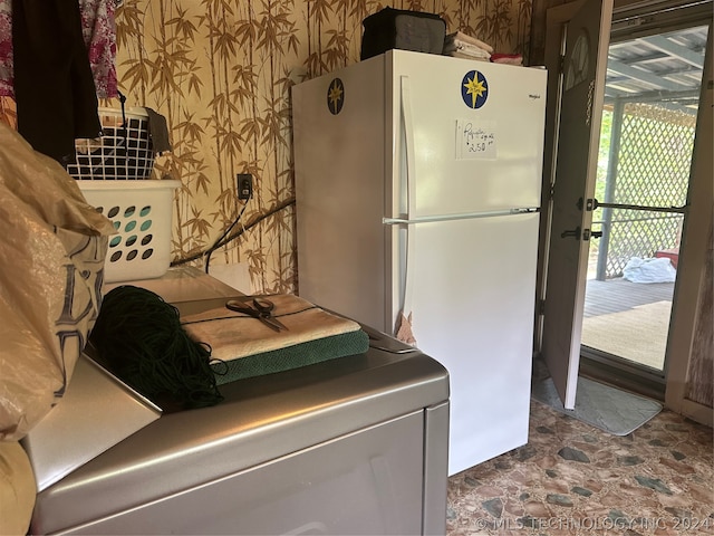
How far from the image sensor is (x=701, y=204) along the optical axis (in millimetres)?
2402

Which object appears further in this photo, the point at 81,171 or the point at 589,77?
the point at 589,77

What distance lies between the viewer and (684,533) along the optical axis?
1.75 metres

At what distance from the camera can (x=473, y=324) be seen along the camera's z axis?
1959mm

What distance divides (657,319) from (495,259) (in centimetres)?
182

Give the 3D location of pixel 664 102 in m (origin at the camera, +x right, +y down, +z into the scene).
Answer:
(1.69, -0.91, 2.79)

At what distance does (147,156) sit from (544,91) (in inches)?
57.4

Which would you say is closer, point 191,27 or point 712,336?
point 191,27

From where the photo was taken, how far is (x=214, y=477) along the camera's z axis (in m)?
0.69

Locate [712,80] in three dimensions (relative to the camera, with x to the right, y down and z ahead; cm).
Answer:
(164, -86, 234)

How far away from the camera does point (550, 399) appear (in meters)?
2.76

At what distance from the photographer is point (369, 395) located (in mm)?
821

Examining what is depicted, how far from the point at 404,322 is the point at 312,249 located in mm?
652

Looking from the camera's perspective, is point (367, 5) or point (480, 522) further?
point (367, 5)

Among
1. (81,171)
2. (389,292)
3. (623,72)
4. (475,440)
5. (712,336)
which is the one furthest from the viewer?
(623,72)

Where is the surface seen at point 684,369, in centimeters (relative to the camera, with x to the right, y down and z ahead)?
(164, 50, 253)

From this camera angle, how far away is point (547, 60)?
2.97 metres

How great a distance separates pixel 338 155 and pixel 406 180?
376 mm

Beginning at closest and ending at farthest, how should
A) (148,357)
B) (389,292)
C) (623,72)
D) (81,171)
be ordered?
(148,357) → (81,171) → (389,292) → (623,72)

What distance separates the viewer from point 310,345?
886 mm

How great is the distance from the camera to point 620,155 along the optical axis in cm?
304

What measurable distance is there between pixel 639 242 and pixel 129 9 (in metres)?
2.97

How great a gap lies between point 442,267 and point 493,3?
1.83 meters
